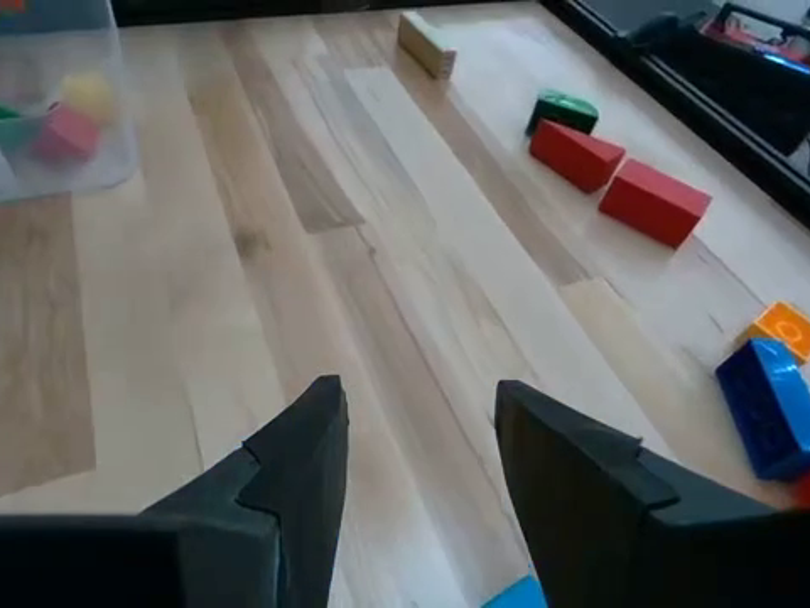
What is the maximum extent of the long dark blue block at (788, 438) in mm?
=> Approximately 66 mm.
